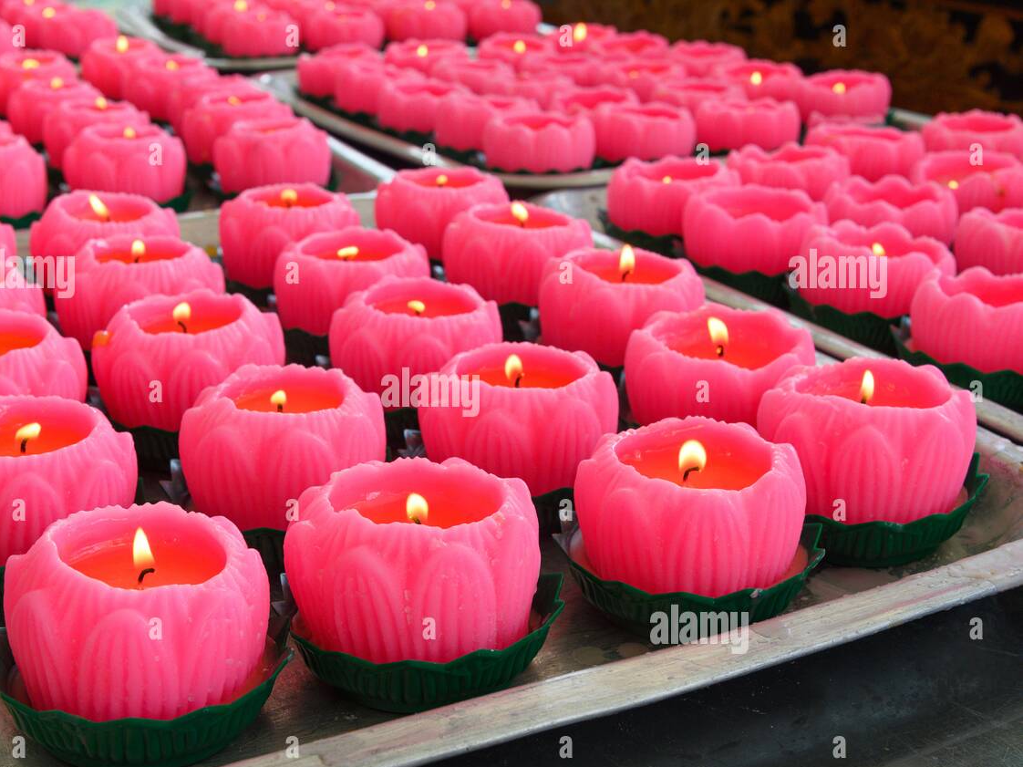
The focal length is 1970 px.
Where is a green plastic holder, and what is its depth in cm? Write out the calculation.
Location: (134, 730)
Edge pixels: (11, 714), (248, 726)
Apparent span = √((248 − 11)² + (726 − 714)²) = 237 px
Real span ≈ 6.4 cm
Depth = focal length × real span ÷ apparent span = 1970 × 6.4 ÷ 237 = 53.2 cm
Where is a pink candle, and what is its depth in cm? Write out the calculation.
Location: (135, 614)
Edge pixels: (7, 621), (268, 605)
Apparent span = √((268 − 7)² + (621 − 605)²) = 261 px
Real span ≈ 7.0 cm
Depth = focal length × real span ÷ apparent span = 1970 × 7.0 ÷ 261 = 52.8 cm
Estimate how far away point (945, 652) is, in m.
0.59
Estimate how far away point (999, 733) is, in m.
0.56
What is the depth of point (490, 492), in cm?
57.4
